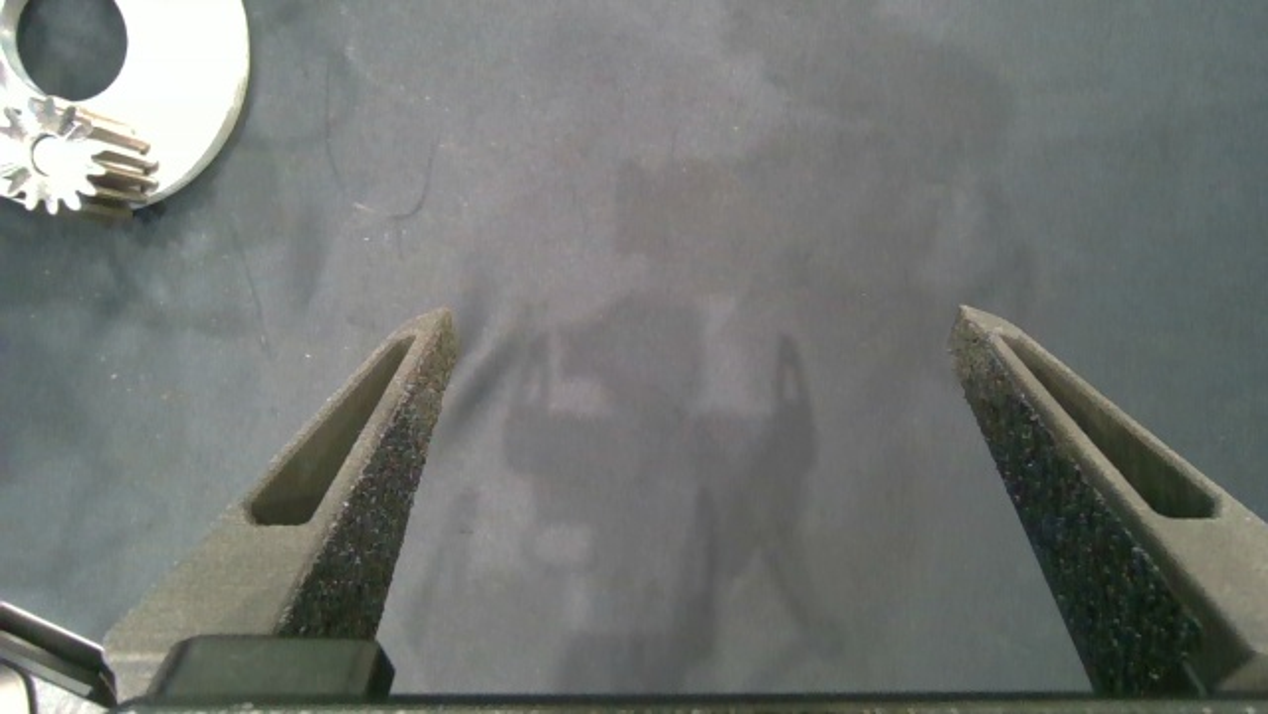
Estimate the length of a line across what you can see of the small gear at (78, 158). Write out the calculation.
Physical size ≈ 3.8 cm
Edge pixels: (78, 110), (78, 209)
Size in pixels = 209 − 110 = 99 px
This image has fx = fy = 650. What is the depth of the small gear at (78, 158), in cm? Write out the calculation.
Depth = focal length × physical size / size in pixels = 650 × 3.8 / 99 = 24.9 cm
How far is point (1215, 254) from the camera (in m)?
0.270
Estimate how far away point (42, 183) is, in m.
0.253
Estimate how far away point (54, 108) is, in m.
0.250
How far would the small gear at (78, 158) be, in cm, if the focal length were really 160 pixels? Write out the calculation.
Depth = focal length × physical size / size in pixels = 160 × 3.8 / 99 = 6.1 cm
